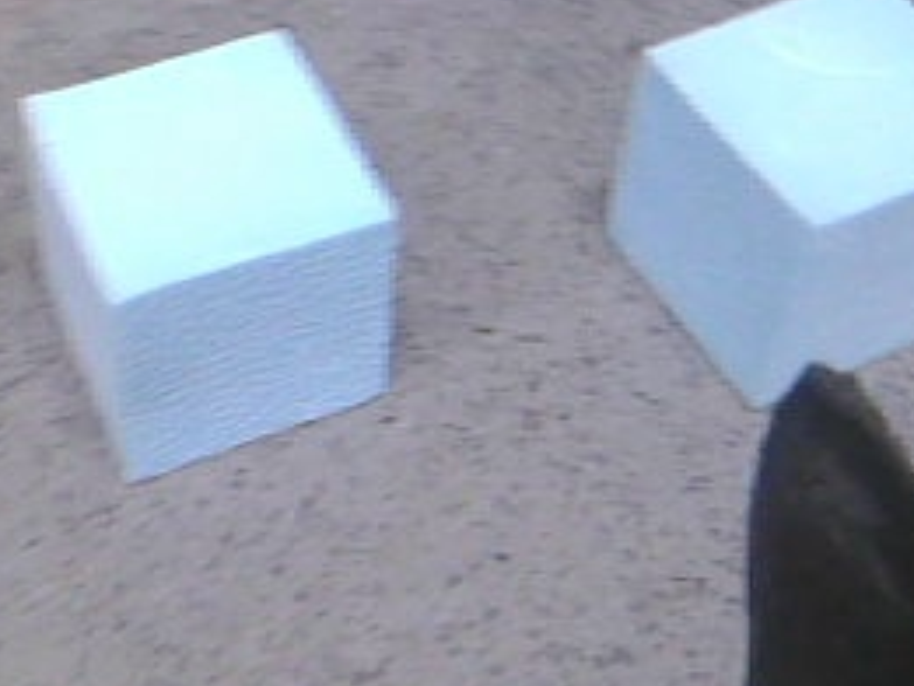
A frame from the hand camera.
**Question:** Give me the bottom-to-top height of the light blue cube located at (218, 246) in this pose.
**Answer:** Its top is 5.9 centimeters up.

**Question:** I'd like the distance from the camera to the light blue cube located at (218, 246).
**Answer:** Somewhere near 33.0 centimeters.

